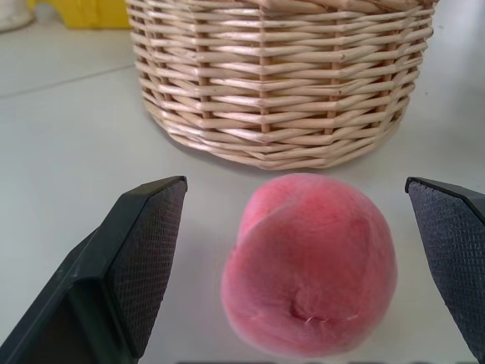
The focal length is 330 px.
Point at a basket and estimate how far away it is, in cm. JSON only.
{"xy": [273, 71], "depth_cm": 15.4}
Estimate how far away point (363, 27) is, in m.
0.151
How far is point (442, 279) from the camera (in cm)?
8.4
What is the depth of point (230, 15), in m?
0.145
